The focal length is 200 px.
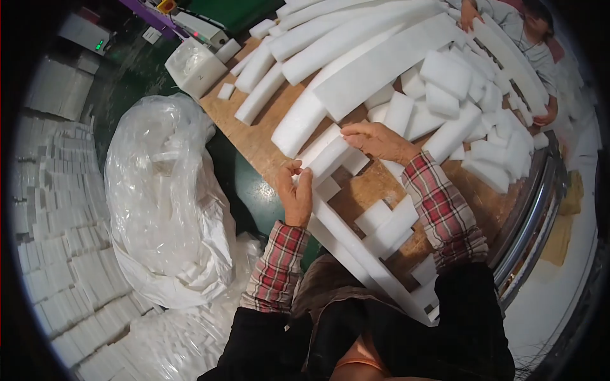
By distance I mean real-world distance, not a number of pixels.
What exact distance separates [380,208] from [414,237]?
0.445ft

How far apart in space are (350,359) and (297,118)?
1.429ft

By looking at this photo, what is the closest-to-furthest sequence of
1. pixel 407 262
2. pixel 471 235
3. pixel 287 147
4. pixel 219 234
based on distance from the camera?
pixel 471 235
pixel 287 147
pixel 407 262
pixel 219 234

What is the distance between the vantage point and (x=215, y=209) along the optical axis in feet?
3.230

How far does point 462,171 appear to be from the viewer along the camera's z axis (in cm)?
43.3

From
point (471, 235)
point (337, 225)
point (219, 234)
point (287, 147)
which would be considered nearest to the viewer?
point (471, 235)

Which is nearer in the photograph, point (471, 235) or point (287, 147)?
point (471, 235)

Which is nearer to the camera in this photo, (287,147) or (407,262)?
(287,147)

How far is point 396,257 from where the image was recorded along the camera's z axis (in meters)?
0.460

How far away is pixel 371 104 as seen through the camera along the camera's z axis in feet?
1.436

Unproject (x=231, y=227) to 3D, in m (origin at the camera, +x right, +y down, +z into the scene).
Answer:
(-0.448, 0.188, 1.025)

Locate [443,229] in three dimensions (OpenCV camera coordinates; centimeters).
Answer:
(19.8, 5.4, 24.4)

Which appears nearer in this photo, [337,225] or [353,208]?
[337,225]

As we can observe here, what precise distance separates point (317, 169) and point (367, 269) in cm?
21.4

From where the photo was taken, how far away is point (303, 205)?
0.333 m

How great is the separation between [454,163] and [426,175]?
29.5cm

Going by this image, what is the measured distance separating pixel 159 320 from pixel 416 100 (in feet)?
6.373

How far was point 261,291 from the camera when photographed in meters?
0.307

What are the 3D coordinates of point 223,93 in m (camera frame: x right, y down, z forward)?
(-0.267, -0.302, 0.490)

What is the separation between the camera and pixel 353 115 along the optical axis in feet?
1.527

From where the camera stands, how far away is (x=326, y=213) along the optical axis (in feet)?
1.173

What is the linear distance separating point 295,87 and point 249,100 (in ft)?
0.426

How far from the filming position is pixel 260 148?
490mm
